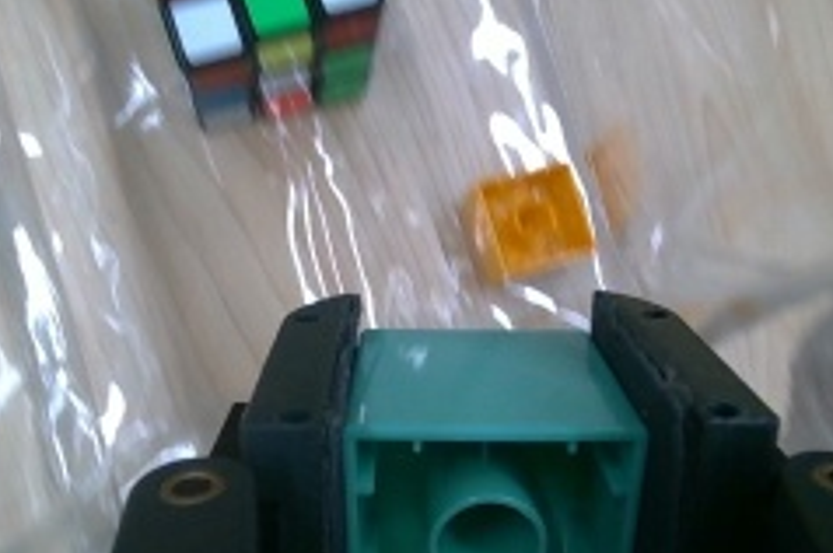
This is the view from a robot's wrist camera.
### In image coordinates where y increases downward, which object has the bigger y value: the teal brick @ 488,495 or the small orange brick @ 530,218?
The teal brick.

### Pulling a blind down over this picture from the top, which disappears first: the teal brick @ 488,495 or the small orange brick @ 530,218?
The small orange brick.

